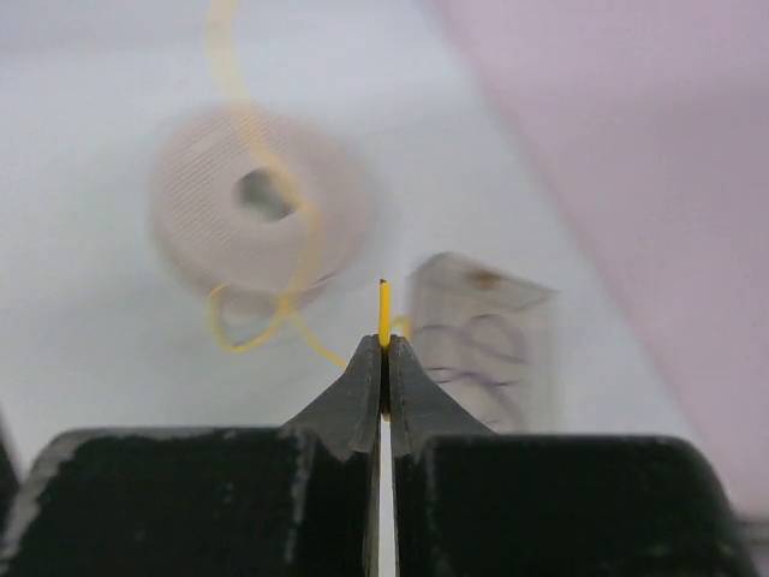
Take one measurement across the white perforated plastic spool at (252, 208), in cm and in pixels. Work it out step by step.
Real size ≈ 18.8 cm
Edges: (163, 150), (342, 267)
Size in pixels = √((342 − 163)² + (267 − 150)²) = 214 px
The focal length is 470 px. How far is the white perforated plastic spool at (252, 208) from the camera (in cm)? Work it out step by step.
Distance from the camera = focal length × real size / size in pixels = 470 × 18.8 / 214 = 41.3 cm
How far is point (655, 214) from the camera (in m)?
0.622
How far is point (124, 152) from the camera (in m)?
0.461
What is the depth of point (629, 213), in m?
0.648
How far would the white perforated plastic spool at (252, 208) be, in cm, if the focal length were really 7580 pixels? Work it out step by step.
Distance from the camera = focal length × real size / size in pixels = 7580 × 18.8 / 214 = 665.9 cm
